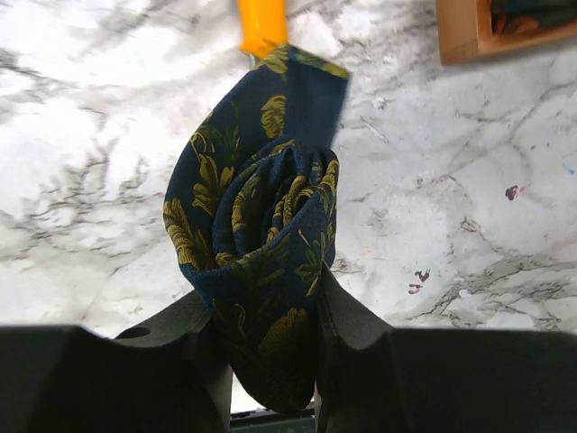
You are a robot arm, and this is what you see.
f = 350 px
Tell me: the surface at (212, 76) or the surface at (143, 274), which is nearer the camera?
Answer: The surface at (212, 76).
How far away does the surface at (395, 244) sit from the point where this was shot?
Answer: 243mm.
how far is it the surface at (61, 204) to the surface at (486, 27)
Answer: 277mm.
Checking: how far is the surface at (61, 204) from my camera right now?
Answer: 247mm.
